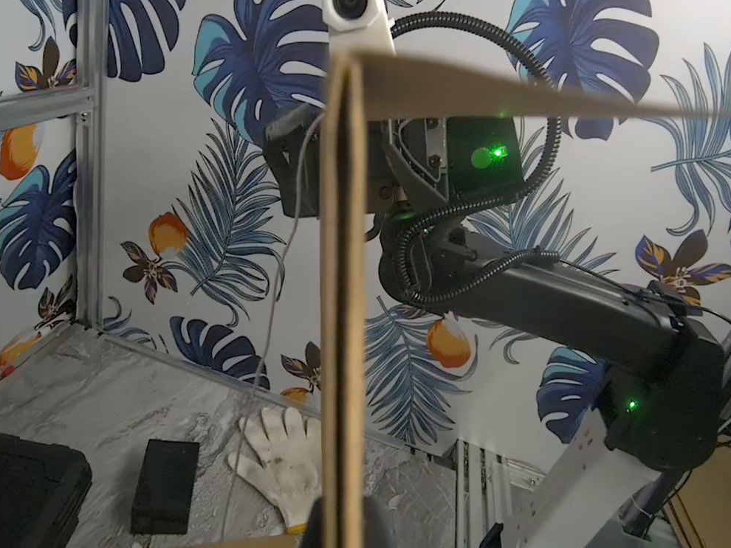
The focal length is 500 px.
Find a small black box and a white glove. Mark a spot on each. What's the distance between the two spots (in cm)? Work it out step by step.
Small black box: pixel (167, 465), depth ≈ 66.5 cm
White glove: pixel (286, 438), depth ≈ 79.9 cm
Offset in the image plane ≈ 14.1 cm
Depth offset = 79.9 − 66.5 = 13.4 cm
Straight-line distance = √(offset in the image plane² + depth offset²) = √(14.1² + 13.4²) = 19.5 cm
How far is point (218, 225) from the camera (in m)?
0.847
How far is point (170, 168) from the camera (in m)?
0.829
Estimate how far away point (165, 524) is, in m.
0.626
